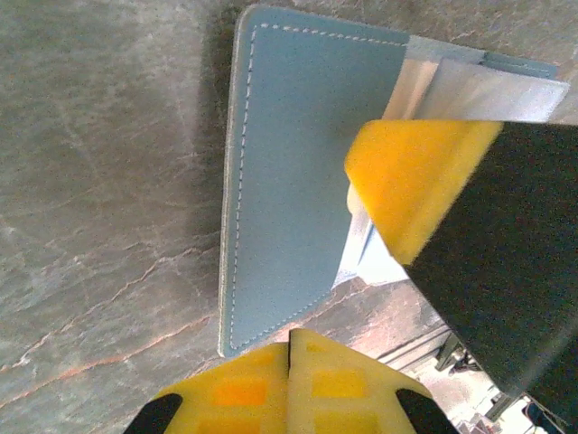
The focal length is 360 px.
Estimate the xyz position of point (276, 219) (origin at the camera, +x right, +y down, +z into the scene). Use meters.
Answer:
(-0.002, 0.000, 0.112)

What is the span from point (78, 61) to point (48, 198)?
32mm

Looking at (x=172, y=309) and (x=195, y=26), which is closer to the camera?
(x=195, y=26)

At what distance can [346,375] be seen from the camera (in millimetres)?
71

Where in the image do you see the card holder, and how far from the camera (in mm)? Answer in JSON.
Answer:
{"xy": [298, 173], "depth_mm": 107}

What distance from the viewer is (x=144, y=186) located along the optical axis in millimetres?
93

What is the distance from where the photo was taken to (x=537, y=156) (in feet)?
0.210

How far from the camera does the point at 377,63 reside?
10.2cm

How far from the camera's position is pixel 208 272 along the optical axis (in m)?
0.123

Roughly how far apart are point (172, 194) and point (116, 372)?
7.5 centimetres

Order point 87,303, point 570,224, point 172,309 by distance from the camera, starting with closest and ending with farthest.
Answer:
point 570,224, point 87,303, point 172,309

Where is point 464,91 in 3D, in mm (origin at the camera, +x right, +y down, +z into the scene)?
(63, -44, 124)

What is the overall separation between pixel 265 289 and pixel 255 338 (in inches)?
1.05

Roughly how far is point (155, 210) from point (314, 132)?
0.050 meters

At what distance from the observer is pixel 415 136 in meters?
0.082

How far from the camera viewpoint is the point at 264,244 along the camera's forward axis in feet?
0.377

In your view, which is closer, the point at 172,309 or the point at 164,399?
the point at 164,399

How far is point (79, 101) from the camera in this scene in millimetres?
74
